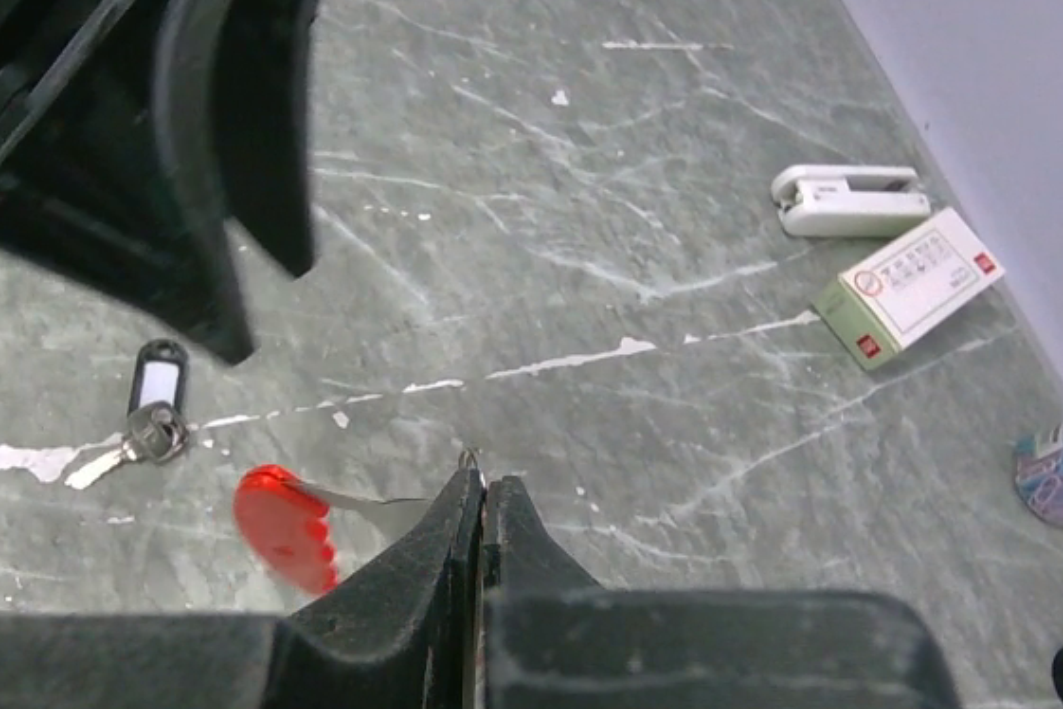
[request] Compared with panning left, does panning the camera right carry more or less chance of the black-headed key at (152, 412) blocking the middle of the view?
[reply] less
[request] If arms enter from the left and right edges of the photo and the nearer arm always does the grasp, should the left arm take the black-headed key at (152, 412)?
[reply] yes
